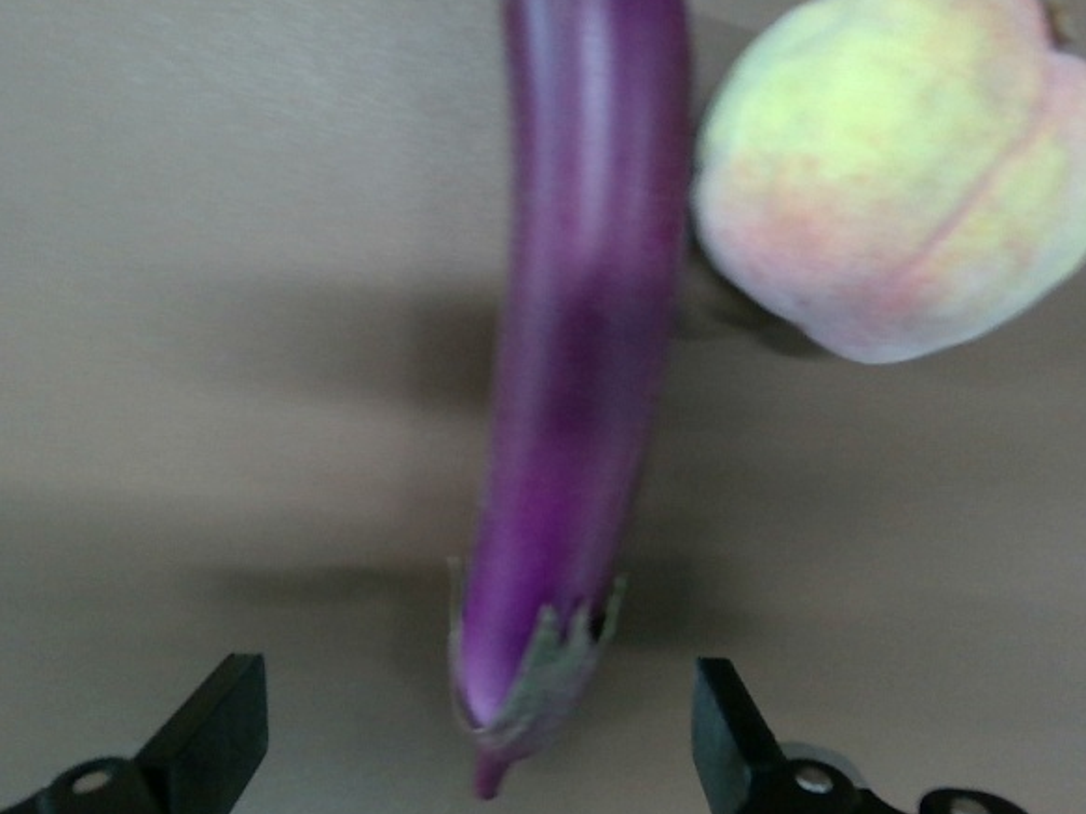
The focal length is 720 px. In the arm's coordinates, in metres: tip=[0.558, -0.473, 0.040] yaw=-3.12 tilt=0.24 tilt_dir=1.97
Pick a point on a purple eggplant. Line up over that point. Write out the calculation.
Purple eggplant: pixel (593, 10)
Where the gripper would land: (479, 617)
Offset right in the image ≈ 0.029 m
Offset up in the image ≈ 0.139 m
Image right, in the arm's axes = (cos(yaw), sin(yaw)) = (cos(-3.12), sin(-3.12)) = (-1.000, -0.022)
Image up, in the arm's axes = (-sin(yaw), cos(yaw)) = (0.022, -1.000)
Move = offset right * image right + offset up * image up = 0.029 * (-1.000, -0.022) + 0.139 * (0.022, -1.000) = (-0.026, -0.140) m
New position = tip + move = (0.558, -0.473) + (-0.026, -0.140) = (0.532, -0.613) m
Distance to move = sqrt((-0.026)^2 + (-0.140)^2) = 0.142 m
Already lined up (within 0.02 m)? 0.142 >= 0.02, so no
